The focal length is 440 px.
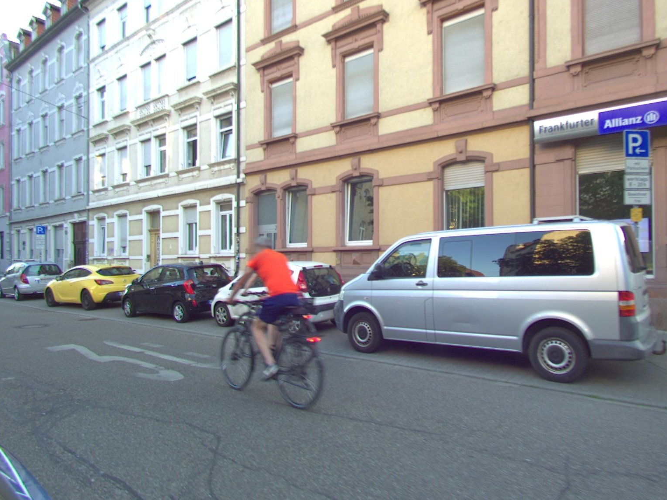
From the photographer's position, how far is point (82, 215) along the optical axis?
25.6 m

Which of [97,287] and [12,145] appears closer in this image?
[97,287]

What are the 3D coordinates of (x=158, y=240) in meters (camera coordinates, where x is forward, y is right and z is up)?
(20.33, -7.91, 0.41)

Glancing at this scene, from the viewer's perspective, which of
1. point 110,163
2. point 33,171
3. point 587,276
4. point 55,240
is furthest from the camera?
point 33,171

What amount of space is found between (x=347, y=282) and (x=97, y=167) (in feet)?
73.1

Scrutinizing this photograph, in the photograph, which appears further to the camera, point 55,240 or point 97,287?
point 55,240

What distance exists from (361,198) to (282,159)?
3.03 m

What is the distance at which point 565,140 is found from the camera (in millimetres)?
9245

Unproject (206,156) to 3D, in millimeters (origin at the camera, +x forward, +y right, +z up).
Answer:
(18096, -5169, 3727)

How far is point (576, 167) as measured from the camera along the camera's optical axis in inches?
360

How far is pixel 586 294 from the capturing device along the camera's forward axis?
4956 mm

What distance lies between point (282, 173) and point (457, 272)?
1018 centimetres

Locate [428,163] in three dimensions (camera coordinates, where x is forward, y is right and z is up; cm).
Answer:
(1152, 255, 224)

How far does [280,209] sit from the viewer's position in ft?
49.9

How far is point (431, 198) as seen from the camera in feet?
37.6

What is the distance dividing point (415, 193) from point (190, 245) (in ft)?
38.0

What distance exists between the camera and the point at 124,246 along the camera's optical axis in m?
22.8

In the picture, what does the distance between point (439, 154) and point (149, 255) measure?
15537mm

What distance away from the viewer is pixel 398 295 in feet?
21.7

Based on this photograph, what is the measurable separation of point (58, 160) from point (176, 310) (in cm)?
2249

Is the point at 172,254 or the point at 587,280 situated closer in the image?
the point at 587,280

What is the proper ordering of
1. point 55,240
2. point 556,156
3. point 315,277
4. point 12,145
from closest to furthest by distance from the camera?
point 315,277
point 556,156
point 55,240
point 12,145

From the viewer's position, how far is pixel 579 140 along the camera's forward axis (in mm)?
9062
